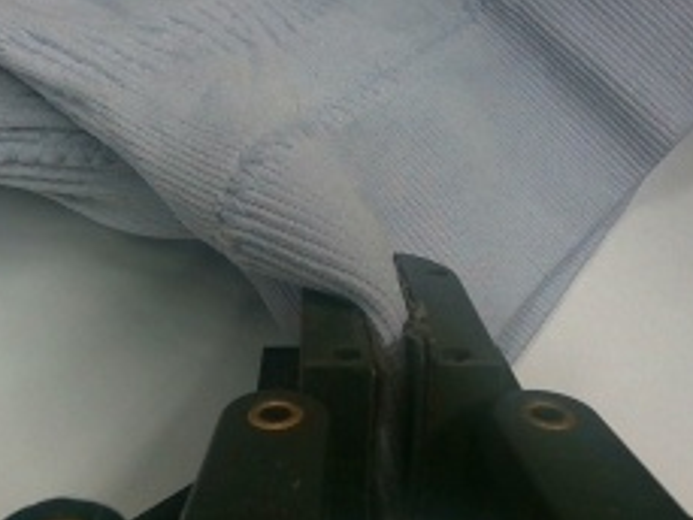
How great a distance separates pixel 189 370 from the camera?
0.432 ft

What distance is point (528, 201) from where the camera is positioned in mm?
152

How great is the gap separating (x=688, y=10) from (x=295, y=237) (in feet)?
0.400

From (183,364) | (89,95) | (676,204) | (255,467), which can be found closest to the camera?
(255,467)

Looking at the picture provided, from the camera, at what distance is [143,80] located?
11.0cm

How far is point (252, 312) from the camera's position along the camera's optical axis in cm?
13.8

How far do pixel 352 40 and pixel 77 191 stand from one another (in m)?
0.081

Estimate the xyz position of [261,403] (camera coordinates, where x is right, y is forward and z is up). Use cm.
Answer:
(-1.0, 7.5, -1.7)

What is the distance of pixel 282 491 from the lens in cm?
6.1

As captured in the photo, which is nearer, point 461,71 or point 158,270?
point 158,270

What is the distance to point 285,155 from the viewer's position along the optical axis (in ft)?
0.327

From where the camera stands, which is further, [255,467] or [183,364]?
[183,364]

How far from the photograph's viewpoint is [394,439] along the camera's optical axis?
0.087 m

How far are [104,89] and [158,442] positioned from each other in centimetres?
6.6

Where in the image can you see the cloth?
[276,65]

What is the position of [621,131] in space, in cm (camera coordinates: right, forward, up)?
(6.6, 16.3, 3.1)

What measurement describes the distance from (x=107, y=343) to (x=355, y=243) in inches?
2.53

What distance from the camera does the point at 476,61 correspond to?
6.72 inches
